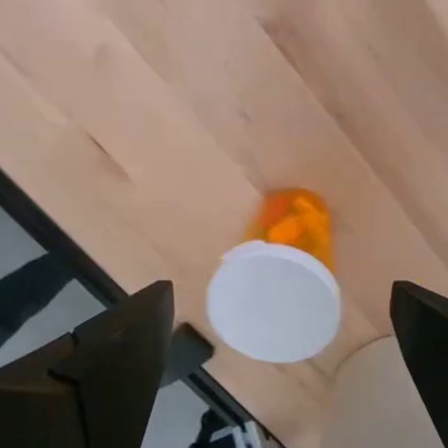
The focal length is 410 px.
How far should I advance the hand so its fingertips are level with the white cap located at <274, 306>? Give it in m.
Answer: roughly 0.019 m
